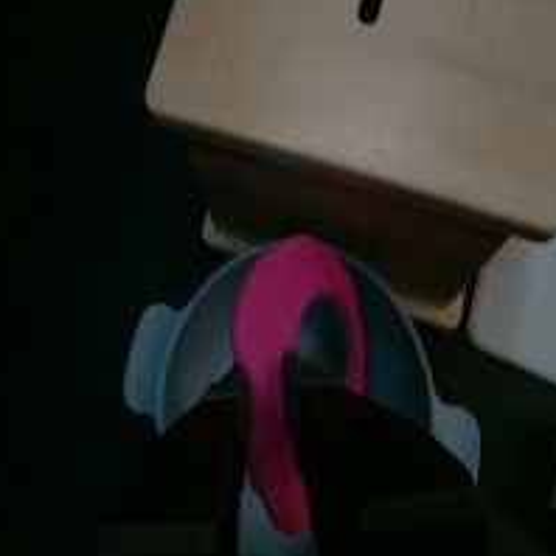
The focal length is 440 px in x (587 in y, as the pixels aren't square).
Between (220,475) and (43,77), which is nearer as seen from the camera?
(220,475)

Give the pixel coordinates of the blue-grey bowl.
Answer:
(172, 369)

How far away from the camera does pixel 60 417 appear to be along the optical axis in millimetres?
290

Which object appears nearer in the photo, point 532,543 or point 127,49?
point 532,543

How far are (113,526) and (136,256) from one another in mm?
256

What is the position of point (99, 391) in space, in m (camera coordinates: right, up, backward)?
(-0.122, -0.058, -0.292)

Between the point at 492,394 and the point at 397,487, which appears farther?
the point at 492,394

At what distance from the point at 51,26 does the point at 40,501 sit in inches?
11.10

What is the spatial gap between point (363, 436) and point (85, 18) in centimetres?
37.1

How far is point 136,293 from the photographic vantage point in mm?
304

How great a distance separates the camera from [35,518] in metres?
0.28

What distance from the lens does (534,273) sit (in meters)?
0.27

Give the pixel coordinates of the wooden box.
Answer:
(374,74)

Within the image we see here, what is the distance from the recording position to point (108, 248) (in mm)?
313

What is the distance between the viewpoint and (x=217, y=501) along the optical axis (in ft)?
0.24

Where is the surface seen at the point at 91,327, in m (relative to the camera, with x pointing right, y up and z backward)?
(-0.132, -0.026, -0.302)

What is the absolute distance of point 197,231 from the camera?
12.24 inches

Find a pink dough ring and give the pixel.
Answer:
[287,299]

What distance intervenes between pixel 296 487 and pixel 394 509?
7.1cm

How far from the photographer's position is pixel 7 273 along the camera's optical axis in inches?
12.42
